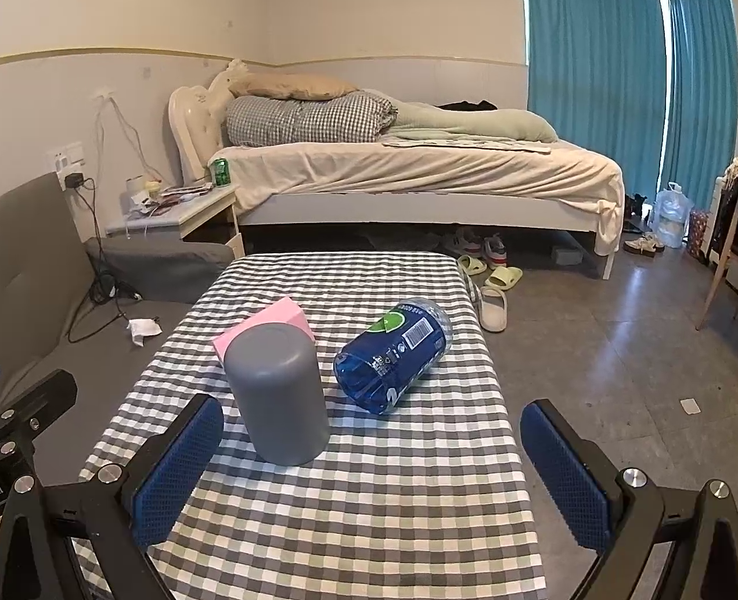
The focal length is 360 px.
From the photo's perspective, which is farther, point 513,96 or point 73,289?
point 513,96

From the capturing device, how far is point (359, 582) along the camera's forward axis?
0.590 feet

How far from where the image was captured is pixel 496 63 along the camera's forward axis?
2.332 m

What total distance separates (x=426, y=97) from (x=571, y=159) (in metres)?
1.627

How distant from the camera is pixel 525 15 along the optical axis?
2.088 m

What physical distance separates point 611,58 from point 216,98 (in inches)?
127.62

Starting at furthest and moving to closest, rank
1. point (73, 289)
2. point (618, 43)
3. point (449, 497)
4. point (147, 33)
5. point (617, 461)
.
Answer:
point (618, 43)
point (147, 33)
point (73, 289)
point (617, 461)
point (449, 497)

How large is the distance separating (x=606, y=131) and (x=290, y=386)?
353.4cm

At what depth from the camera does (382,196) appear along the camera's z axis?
148.7 centimetres

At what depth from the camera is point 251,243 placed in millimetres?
1738

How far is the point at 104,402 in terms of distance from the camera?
22.32 inches

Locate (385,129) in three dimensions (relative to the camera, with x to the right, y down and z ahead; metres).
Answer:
(0.086, -0.923, 1.784)

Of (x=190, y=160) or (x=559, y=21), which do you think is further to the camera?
(x=559, y=21)

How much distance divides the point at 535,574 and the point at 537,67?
331.5cm

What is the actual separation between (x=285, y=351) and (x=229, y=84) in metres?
2.127

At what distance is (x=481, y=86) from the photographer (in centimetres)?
244.4

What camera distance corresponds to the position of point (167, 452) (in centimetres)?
7.2

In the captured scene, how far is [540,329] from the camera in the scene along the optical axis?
4.128 ft

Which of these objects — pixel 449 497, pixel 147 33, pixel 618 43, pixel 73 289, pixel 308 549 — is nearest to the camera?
pixel 308 549

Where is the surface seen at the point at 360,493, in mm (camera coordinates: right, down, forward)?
(-6, 147, 244)

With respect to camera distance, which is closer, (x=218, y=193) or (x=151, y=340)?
(x=151, y=340)

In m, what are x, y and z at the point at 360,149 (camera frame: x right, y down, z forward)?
(-0.039, -0.648, 1.453)

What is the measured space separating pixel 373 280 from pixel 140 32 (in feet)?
5.291
